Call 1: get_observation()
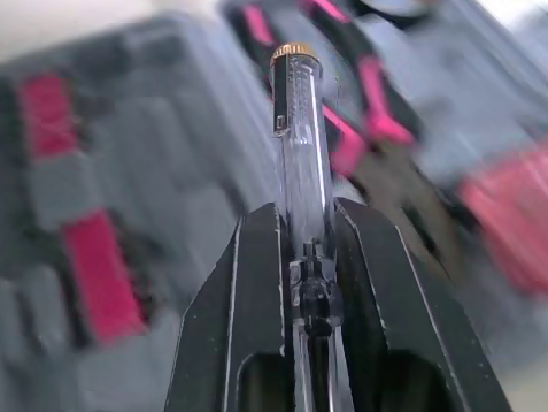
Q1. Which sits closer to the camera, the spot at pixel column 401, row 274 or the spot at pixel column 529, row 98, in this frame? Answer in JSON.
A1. {"result": "spot at pixel column 401, row 274"}

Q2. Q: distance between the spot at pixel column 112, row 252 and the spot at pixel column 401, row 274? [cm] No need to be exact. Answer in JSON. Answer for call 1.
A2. {"result_cm": 12}

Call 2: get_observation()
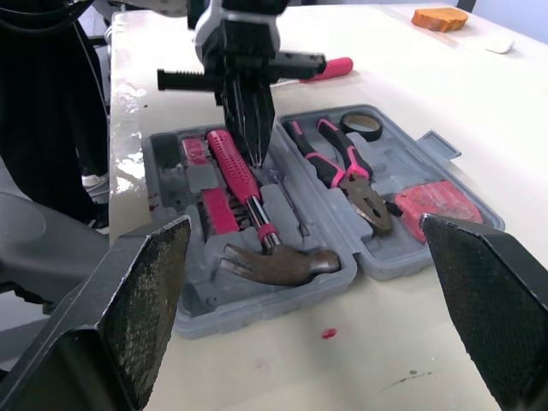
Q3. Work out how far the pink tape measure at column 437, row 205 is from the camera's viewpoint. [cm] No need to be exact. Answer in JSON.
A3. {"result_cm": 25}

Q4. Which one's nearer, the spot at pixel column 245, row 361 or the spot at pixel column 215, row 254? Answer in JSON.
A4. {"result": "spot at pixel column 245, row 361"}

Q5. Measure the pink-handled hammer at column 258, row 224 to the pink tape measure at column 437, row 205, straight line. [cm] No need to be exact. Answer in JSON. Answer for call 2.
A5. {"result_cm": 14}

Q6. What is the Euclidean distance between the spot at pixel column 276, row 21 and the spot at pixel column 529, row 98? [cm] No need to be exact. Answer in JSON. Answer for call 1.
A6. {"result_cm": 11}

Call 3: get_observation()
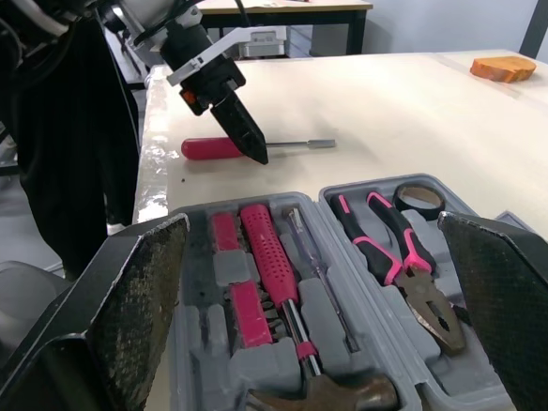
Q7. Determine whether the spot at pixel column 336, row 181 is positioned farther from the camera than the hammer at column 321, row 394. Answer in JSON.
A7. {"result": true}

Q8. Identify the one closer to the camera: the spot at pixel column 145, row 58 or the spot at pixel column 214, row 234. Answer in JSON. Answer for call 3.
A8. {"result": "spot at pixel column 214, row 234"}

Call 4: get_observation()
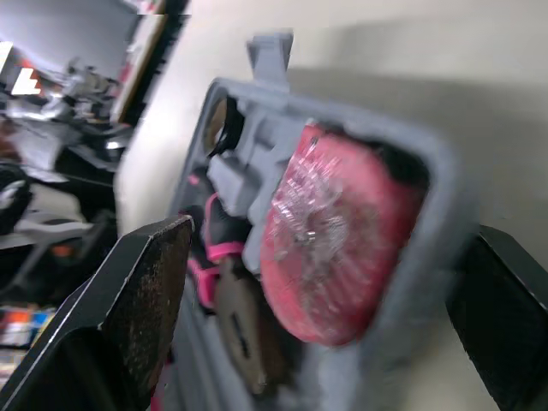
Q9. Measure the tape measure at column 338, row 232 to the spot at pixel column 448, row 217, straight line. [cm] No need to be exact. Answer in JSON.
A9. {"result_cm": 3}

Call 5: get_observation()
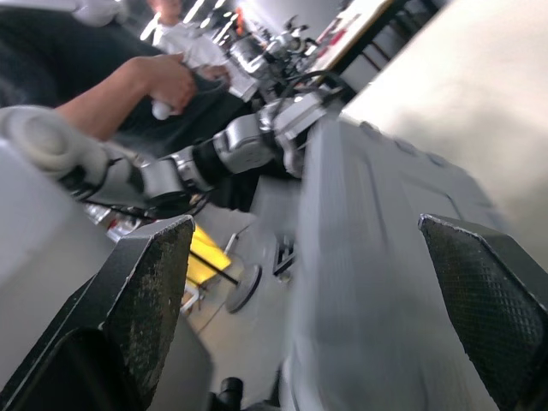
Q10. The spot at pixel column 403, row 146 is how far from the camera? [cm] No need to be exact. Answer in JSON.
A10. {"result_cm": 25}

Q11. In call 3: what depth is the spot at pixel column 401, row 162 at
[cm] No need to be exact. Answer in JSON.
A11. {"result_cm": 39}

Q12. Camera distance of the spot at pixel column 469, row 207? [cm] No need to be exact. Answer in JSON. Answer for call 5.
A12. {"result_cm": 20}

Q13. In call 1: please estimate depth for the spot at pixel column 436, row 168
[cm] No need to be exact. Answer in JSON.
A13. {"result_cm": 18}

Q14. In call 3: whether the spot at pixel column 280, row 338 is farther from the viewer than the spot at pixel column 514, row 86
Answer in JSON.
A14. {"result": false}

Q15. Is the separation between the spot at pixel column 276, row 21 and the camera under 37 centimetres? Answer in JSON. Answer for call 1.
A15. {"result": true}

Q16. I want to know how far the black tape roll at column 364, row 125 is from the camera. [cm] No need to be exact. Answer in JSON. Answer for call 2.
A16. {"result_cm": 34}

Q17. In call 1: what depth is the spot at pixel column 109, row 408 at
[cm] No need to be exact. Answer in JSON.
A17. {"result_cm": 15}

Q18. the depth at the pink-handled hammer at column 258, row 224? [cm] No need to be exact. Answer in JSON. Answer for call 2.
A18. {"result_cm": 24}

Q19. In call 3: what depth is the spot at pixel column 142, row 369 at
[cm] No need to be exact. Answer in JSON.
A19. {"result_cm": 7}

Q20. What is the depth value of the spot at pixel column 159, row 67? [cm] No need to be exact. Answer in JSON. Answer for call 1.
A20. {"result_cm": 20}

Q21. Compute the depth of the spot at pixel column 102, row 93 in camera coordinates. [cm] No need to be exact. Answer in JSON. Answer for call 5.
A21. {"result_cm": 54}

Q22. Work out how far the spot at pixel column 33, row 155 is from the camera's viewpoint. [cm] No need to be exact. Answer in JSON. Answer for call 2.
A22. {"result_cm": 88}

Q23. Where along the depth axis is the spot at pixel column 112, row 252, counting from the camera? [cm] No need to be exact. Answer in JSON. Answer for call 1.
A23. {"result_cm": 16}

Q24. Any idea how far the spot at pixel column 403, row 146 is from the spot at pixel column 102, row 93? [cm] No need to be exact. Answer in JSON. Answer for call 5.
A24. {"result_cm": 49}

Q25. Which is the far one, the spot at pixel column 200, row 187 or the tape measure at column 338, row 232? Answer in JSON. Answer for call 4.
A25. {"result": "spot at pixel column 200, row 187"}

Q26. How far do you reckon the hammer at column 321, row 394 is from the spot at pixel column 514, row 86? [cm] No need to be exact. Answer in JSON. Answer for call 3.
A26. {"result_cm": 64}

